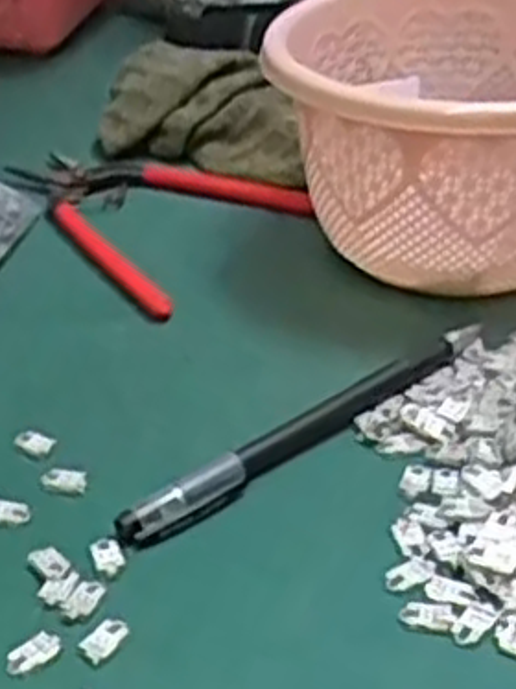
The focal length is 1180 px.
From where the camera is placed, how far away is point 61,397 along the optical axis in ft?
1.337

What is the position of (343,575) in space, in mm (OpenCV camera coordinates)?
(25, 66, 332)

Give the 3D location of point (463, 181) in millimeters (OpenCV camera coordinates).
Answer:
(71, -55, 412)

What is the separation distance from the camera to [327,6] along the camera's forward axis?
1.614ft

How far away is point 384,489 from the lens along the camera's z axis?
0.366 meters

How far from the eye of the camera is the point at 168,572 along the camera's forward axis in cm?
33.2

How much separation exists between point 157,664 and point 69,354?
159 millimetres

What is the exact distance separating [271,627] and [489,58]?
301mm

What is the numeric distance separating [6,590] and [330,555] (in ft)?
0.308

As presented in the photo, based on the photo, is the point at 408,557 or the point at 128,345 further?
the point at 128,345

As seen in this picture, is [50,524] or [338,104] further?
[338,104]

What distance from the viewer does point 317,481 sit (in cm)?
36.6

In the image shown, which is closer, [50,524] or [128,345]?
[50,524]

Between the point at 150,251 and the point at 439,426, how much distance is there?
6.59 inches

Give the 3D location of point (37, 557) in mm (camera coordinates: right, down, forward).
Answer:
(-64, 62, 338)

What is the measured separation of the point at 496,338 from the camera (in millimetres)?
429

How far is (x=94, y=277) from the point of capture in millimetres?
486

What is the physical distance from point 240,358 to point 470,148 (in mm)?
108

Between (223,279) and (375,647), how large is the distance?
0.207 meters

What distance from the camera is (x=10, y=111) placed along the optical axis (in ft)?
2.192

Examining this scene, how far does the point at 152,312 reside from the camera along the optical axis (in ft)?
1.498
